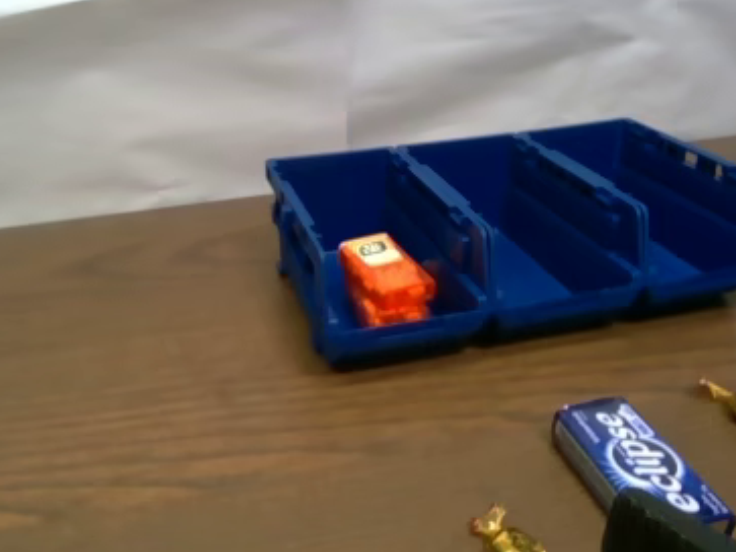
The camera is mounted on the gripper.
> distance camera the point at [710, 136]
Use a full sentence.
The point at [710, 136] is at a depth of 77 centimeters.
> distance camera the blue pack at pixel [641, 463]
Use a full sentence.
The blue pack at pixel [641, 463] is at a depth of 31 centimeters.
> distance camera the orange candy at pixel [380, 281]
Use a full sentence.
The orange candy at pixel [380, 281] is at a depth of 41 centimeters.
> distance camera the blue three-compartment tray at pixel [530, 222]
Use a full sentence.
The blue three-compartment tray at pixel [530, 222] is at a depth of 52 centimeters.
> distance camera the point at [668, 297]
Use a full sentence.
The point at [668, 297] is at a depth of 44 centimeters.
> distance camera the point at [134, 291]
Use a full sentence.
The point at [134, 291] is at a depth of 47 centimeters.
